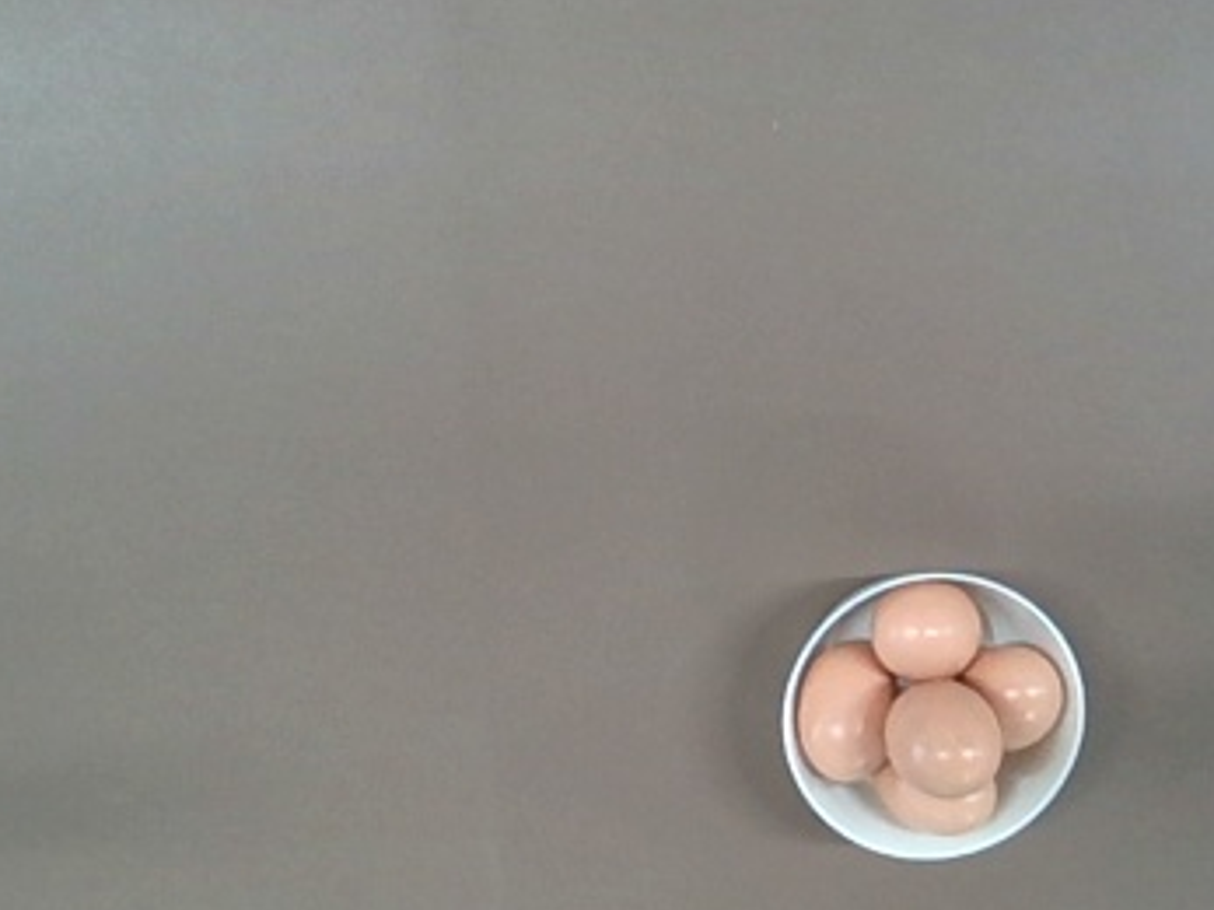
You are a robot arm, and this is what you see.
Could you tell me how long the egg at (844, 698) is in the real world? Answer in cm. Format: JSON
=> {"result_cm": 5.5}
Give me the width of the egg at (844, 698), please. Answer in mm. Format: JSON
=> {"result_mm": 34}
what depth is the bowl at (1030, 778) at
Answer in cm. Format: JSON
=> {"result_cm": 54.0}
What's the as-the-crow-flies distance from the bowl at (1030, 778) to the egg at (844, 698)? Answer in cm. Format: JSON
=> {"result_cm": 8.3}
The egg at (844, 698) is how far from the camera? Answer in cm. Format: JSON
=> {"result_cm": 52.8}
